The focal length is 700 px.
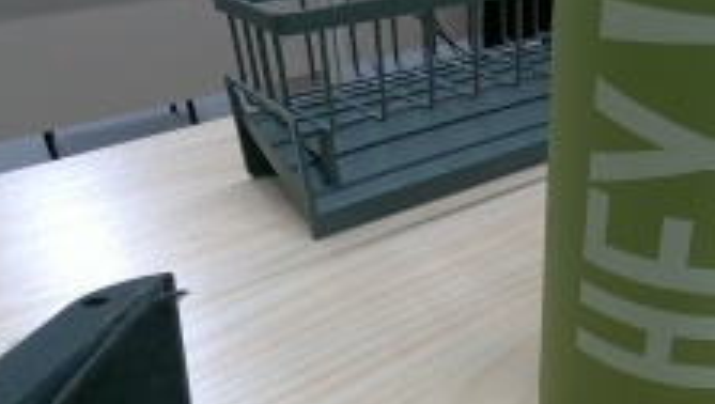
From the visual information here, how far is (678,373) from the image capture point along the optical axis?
0.139m

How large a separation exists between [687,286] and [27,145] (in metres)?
2.418

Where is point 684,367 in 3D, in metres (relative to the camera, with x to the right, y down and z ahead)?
(0.069, 0.035, 0.137)

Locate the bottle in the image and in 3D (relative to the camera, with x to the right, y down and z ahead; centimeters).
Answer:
(713, 187), at (6.4, -0.3, 11.9)

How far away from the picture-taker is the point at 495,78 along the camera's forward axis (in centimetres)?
42.5

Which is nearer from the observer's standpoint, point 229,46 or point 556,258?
point 556,258

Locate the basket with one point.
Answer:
(408, 107)

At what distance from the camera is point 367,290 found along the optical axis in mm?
289

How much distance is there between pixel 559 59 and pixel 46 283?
26.6cm

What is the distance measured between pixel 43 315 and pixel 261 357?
10.4cm

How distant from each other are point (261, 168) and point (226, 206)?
4.1cm

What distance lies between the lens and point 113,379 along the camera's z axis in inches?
3.11

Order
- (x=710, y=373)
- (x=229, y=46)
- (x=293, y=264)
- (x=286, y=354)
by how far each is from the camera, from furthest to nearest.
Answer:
(x=229, y=46), (x=293, y=264), (x=286, y=354), (x=710, y=373)

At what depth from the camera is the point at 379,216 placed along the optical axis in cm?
34.6

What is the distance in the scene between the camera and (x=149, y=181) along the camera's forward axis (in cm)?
42.6

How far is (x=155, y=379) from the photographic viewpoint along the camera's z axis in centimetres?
8.9

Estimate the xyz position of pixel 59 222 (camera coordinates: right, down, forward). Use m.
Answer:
(-0.154, 0.012, 0.385)

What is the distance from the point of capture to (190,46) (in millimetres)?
1628

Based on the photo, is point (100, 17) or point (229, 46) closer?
point (100, 17)
